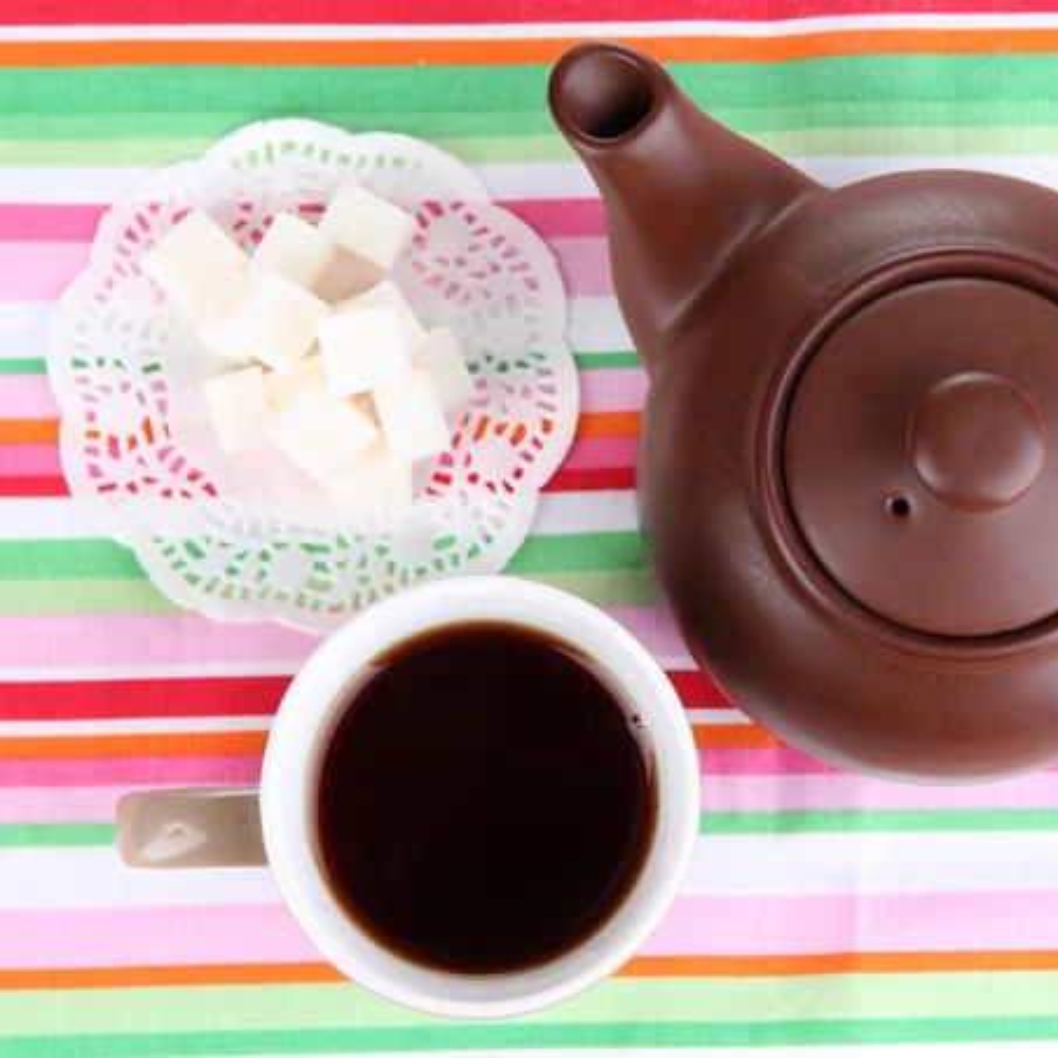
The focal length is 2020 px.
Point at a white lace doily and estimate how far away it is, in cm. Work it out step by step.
Location: (242, 497)
Edge pixels: (64, 459), (565, 314)
Apparent span = √((565 - 64)² + (459 - 314)²) = 522 px
Real span ≈ 11.4 cm
Distance from the camera = focal length × real span / apparent span = 2020 × 11.4 / 522 = 44.1 cm
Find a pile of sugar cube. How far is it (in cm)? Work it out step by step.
Location: (319, 345)
Edge pixels: (200, 211), (415, 459)
Apparent span = √((415 - 200)² + (459 - 211)²) = 328 px
Real span ≈ 7.0 cm
Distance from the camera = focal length × real span / apparent span = 2020 × 7.0 / 328 = 43.1 cm
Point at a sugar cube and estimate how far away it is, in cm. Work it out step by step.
Location: (324, 434)
Edge pixels: (279, 420), (368, 448)
Apparent span = √((368 - 279)² + (448 - 420)²) = 93 px
Real span ≈ 2.0 cm
Distance from the camera = focal length × real span / apparent span = 2020 × 2.0 / 93 = 43.4 cm
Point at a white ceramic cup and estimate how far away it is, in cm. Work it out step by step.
Location: (296, 782)
Edge pixels: (118, 839), (694, 768)
Apparent span = √((694 - 118)² + (839 - 768)²) = 580 px
Real span ≈ 10.9 cm
Distance from the camera = focal length × real span / apparent span = 2020 × 10.9 / 580 = 38.0 cm
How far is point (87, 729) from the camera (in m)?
0.45
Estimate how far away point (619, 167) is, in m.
0.36
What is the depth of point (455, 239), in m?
0.45
